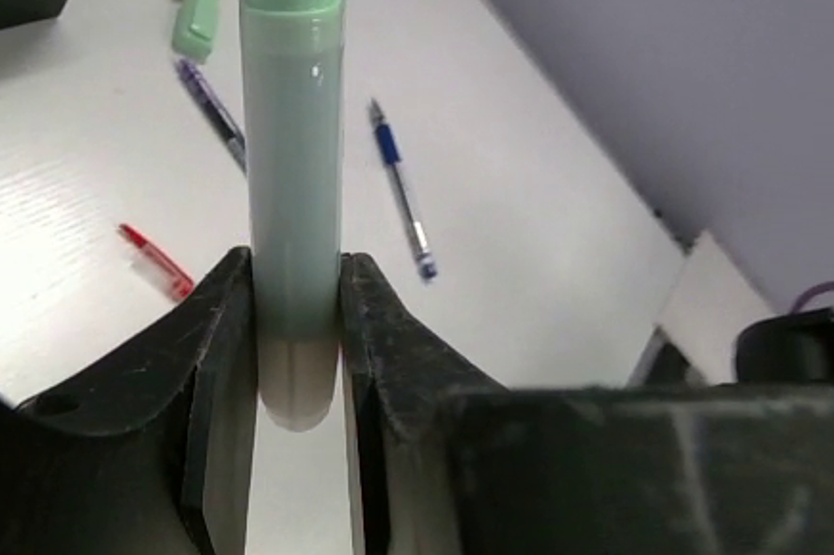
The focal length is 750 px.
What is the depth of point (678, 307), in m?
0.64
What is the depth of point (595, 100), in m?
0.76
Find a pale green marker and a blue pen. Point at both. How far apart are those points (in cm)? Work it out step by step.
Pale green marker: pixel (293, 0), depth ≈ 9.9 cm
Blue pen: pixel (416, 234), depth ≈ 48.9 cm
Offset across the image ≈ 8.3 cm
Depth offset = 48.9 - 9.9 = 39.0 cm
Distance = √(offset across the image² + depth offset²) = √(8.3² + 39.0²) = 39.9 cm
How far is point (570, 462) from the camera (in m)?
0.03
